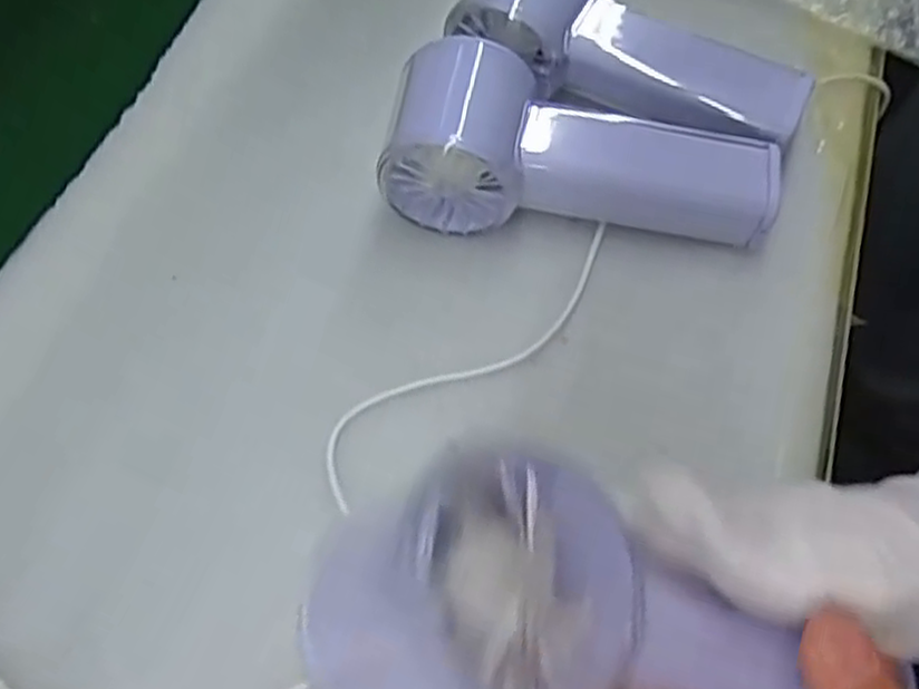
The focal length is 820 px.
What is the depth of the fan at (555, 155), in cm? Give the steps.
Endpoints: (393, 116), (773, 221)
Physical span ≈ 15.7 cm
Apparent span = √((773 − 393)² + (221 − 116)²) = 394 px
Distance = focal length × physical span / apparent span = 820 × 15.7 / 394 = 32.7 cm
